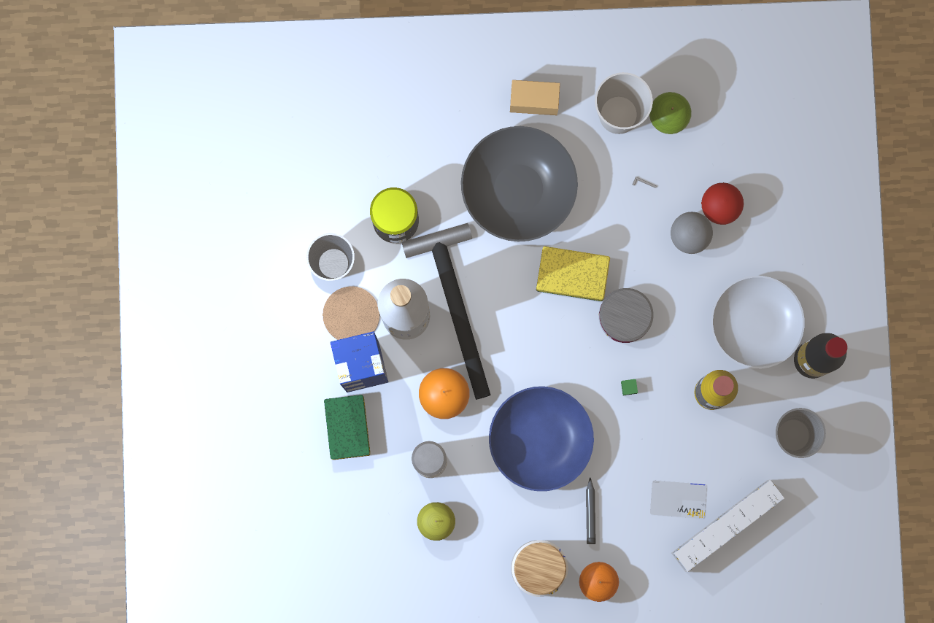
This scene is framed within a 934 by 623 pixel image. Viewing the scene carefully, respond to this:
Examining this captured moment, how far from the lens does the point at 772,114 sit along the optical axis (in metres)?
3.496

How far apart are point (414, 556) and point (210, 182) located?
678 mm

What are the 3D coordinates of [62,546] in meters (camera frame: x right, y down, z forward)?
(-0.801, 0.466, 4.312)

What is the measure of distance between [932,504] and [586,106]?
131.3 centimetres

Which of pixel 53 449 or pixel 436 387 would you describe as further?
pixel 53 449

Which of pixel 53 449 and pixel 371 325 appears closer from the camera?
pixel 371 325

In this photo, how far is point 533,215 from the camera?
11.394ft

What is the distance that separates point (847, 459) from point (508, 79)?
81.2cm

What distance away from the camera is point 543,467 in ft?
11.264

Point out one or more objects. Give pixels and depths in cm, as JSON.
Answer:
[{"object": "bottle", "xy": [716, 389], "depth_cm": 329.0}, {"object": "ball", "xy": [691, 233], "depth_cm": 340.9}]

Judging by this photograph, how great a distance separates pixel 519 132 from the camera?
11.321ft

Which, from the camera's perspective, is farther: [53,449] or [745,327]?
[53,449]

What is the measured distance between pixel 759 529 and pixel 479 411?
0.479 metres

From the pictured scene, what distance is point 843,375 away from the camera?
3453mm

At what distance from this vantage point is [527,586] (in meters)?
3.323

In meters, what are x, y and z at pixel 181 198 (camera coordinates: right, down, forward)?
(-0.457, -0.181, 3.481)

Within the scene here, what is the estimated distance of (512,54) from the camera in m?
3.505

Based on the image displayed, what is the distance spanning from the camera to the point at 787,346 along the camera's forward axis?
3441mm
